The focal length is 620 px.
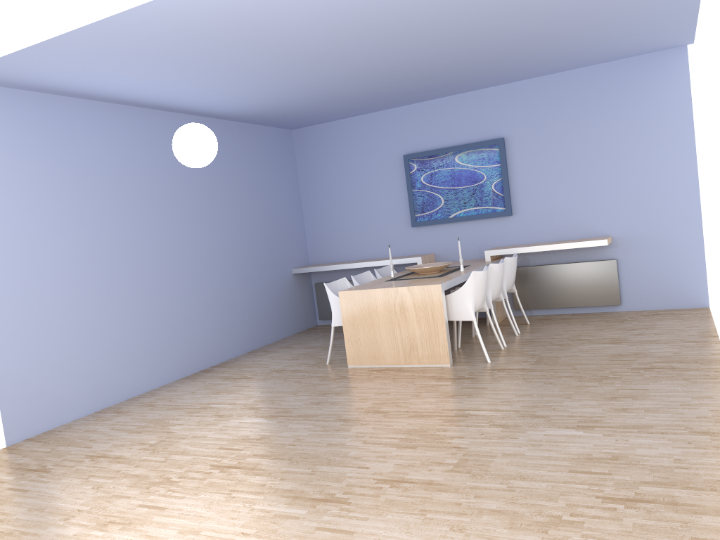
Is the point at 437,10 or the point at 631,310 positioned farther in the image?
the point at 631,310

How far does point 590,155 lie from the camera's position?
6836mm

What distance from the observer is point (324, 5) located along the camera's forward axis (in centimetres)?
393

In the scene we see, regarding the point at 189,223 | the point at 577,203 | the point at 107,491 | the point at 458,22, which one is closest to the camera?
the point at 107,491

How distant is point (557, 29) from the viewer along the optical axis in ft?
16.9

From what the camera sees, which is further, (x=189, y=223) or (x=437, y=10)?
(x=189, y=223)

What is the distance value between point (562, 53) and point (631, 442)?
160 inches

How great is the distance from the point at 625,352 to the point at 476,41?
9.34 ft

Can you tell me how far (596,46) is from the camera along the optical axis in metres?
5.90

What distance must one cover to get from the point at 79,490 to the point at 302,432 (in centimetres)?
135

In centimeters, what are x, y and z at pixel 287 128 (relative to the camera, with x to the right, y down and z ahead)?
(-97, -188, 830)

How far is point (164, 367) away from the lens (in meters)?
6.06

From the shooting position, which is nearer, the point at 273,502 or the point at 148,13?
the point at 273,502

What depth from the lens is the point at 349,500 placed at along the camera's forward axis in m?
2.99

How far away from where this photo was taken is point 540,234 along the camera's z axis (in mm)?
7179

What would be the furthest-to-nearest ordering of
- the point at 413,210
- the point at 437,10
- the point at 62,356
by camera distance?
1. the point at 413,210
2. the point at 62,356
3. the point at 437,10

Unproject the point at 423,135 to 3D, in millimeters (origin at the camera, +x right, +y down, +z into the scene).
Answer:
(782, -1654, 7660)

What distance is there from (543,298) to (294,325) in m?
3.14

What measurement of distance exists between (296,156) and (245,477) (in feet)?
18.8

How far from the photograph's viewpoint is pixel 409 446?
11.8 ft

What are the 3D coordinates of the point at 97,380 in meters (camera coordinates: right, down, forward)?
(-2.26, 0.95, 5.37)

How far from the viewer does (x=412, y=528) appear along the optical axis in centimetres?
264

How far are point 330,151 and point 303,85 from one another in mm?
2285
